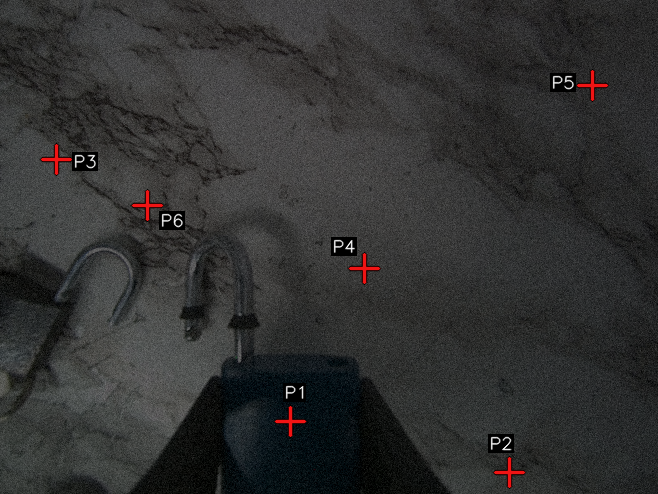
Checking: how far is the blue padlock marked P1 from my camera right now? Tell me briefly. Depth: 8.2 centimetres.
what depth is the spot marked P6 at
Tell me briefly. Looks like 10.9 centimetres.
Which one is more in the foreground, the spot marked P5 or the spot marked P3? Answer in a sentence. The spot marked P3 is in front.
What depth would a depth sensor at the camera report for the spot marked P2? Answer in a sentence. That's 13.3 centimetres.
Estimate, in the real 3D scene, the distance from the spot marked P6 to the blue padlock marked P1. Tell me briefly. Approximately 9.6 centimetres.
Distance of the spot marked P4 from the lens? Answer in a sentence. That's 12.3 centimetres.
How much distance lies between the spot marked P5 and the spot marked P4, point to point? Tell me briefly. Roughly 12.8 centimetres.
